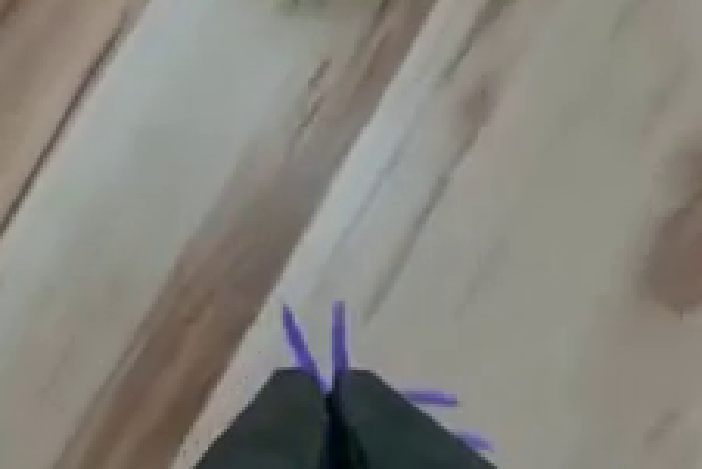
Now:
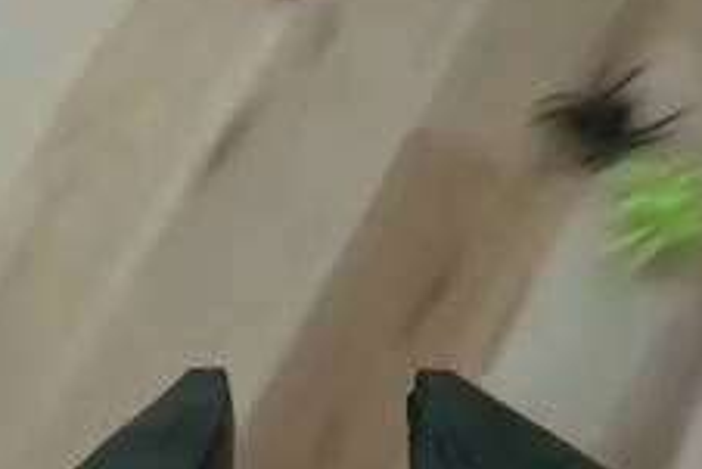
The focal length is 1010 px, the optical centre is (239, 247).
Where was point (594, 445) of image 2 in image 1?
[202, 215]
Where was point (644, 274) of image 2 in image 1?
out of view
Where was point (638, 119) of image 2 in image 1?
out of view
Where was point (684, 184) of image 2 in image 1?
out of view
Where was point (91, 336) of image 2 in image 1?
out of view
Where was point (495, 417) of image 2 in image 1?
on the gripper
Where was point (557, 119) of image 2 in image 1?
out of view
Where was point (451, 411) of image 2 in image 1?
on the gripper
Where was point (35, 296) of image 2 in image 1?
out of view
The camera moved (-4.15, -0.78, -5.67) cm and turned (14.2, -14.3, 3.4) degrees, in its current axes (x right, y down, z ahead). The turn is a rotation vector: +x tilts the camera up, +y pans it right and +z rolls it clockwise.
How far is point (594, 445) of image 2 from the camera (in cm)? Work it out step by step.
Match in image 1: (202, 215)
Lens distortion: small
Without the rotation = (202, 215) rotated by (-14.2, 14.3, -3.4) degrees = (467, 467)
Disparity in x = 467 - 594 = -127 px
Pixels from centre = 467 - 239 = 228 px
Depth = (focal length · move right - pixels from centre · move ahead) / disparity = (1010 · (-4.15) - 228 · (-5.67)) / (-127) = (-4191.5 - (-1292.76)) / (-127) = -2898.74 / (-127) = 22.8 cm
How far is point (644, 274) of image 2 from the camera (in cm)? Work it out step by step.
Match in image 1: out of view, so can't triangulate
Depth by eye ≈ 23.6 cm
